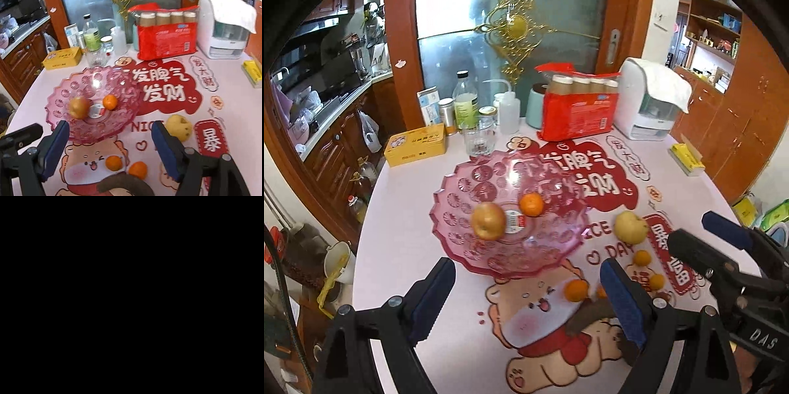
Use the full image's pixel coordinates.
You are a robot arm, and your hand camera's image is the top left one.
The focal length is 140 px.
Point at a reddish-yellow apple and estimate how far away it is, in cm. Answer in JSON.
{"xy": [79, 107], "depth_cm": 38.4}
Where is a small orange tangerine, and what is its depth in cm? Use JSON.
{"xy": [109, 102], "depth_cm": 39.8}
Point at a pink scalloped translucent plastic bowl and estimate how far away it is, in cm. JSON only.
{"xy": [64, 92], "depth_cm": 44.4}
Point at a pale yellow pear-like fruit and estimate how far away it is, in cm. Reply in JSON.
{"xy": [178, 128], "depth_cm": 28.1}
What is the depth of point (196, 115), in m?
0.347
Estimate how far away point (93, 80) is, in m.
0.480
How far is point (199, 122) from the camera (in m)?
0.331
